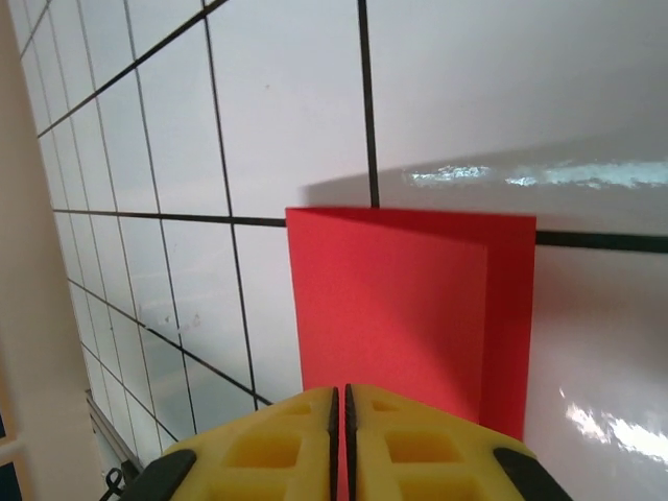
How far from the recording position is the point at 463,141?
0.11 metres

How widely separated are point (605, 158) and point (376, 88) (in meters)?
0.07

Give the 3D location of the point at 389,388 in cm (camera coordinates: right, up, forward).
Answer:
(1.8, -4.2, 12.9)

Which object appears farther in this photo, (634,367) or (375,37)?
(375,37)

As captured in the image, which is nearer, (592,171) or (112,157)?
(592,171)

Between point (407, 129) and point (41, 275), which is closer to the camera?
point (407, 129)

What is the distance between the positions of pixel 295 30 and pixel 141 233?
0.23 metres

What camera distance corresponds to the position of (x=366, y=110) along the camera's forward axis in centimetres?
13.5

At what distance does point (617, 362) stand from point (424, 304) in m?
0.05

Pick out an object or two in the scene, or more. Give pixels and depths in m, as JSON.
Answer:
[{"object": "paper", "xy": [397, 304], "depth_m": 0.119}]

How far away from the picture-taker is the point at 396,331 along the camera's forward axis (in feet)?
0.40

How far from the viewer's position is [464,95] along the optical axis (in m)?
0.11

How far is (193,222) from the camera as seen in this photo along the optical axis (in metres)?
0.25

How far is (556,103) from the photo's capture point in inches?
3.72

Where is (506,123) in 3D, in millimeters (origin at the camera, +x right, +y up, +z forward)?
(44, 33, 103)

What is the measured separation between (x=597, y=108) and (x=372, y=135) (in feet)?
0.21

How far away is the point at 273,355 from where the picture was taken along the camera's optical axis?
0.689ft

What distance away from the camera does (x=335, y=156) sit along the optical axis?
0.15 meters
